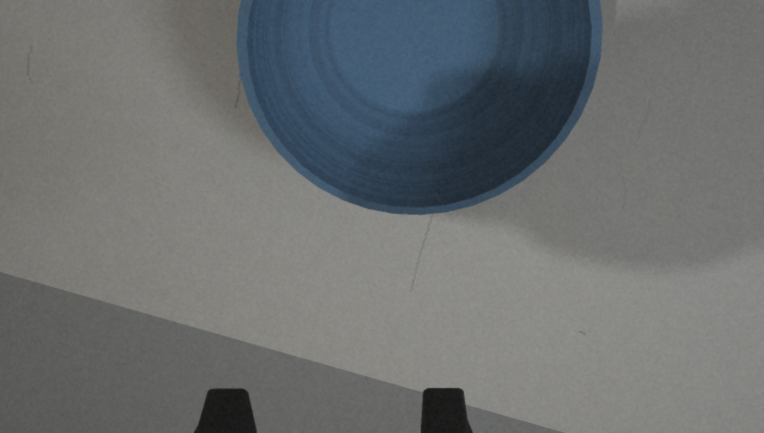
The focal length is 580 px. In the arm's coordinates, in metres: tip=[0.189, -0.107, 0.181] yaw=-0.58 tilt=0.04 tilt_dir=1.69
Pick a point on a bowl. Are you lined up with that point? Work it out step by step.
Bowl: pixel (417, 92)
Where the gripper would land: (360, 195)
Offset right in the picture ≈ 0.019 m
Offset up in the picture ≈ 0.026 m
Picture right, in the arm's axes = (cos(yaw), sin(yaw)) = (cos(-0.58), sin(-0.58)) = (0.836, -0.548)
Picture up, in the arm's axes = (-sin(yaw), cos(yaw)) = (0.548, 0.836)
Move = offset right × picture right + offset up × picture up = 0.019 × (0.836, -0.548) + 0.026 × (0.548, 0.836) = (0.030, 0.011) m
Goal = tip + move = (0.189, -0.107) + (0.030, 0.011) = (0.219, -0.096) m
Distance to move = √(0.030² + 0.011²) = 0.032 m
Lined up (within 0.02 m)? 0.032 ≥ 0.02, so no
